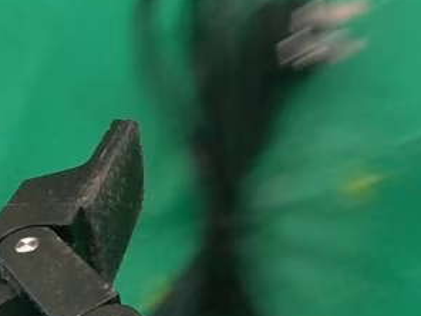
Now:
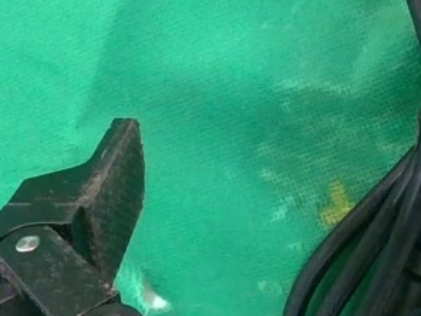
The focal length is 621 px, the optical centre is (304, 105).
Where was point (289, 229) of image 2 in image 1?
hidden
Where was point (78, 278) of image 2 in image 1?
on the gripper
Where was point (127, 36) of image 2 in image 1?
out of view
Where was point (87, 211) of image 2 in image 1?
on the gripper
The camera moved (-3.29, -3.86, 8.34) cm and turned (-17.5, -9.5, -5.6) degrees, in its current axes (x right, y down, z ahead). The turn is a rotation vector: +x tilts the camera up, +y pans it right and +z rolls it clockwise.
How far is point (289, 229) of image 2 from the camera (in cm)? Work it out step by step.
Same point in image 1: hidden, so can't triangulate
Estimated depth ≈ 17.7 cm
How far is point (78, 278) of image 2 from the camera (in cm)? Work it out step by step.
Same point in image 1: it moves with the camera, so can't triangulate
Estimated depth ≈ 9.7 cm
